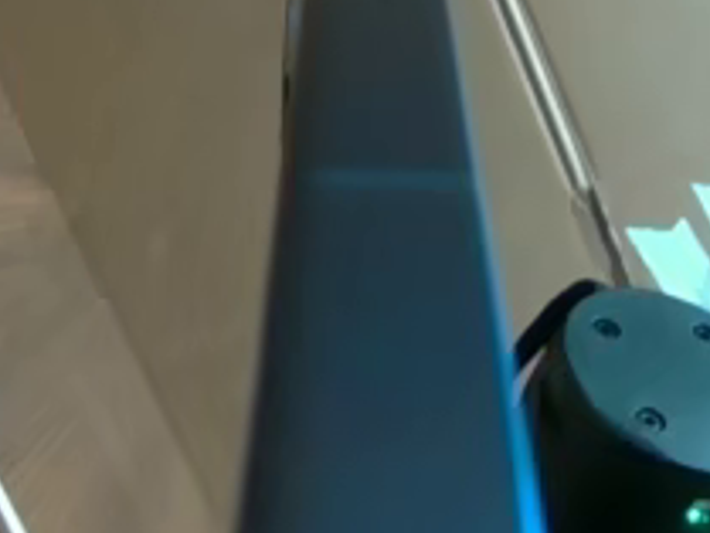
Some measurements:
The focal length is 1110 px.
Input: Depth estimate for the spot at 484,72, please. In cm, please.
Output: 96.4 cm
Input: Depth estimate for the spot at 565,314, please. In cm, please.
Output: 26.8 cm
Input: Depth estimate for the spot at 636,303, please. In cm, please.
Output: 27.1 cm
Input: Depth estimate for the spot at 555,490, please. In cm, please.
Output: 25.3 cm
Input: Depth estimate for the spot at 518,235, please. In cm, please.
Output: 99.8 cm
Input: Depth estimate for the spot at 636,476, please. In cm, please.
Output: 23.8 cm
